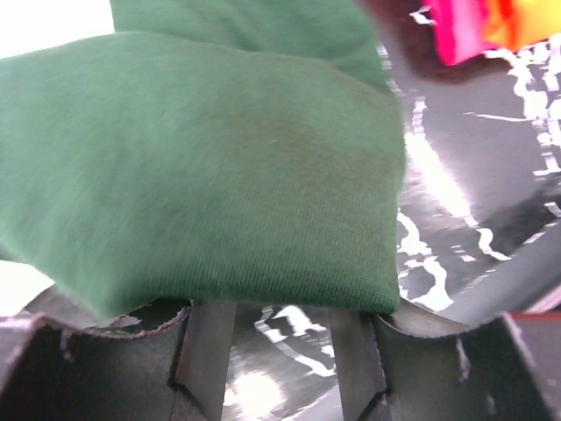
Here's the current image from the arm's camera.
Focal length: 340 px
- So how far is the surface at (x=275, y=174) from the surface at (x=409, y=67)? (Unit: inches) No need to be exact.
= 4
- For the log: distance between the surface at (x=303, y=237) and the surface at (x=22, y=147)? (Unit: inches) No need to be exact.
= 4
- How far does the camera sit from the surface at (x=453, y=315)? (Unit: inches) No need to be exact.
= 7
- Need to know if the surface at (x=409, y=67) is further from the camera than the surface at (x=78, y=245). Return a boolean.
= true
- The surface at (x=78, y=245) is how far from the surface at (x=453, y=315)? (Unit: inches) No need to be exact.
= 6
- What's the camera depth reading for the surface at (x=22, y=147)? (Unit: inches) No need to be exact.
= 5
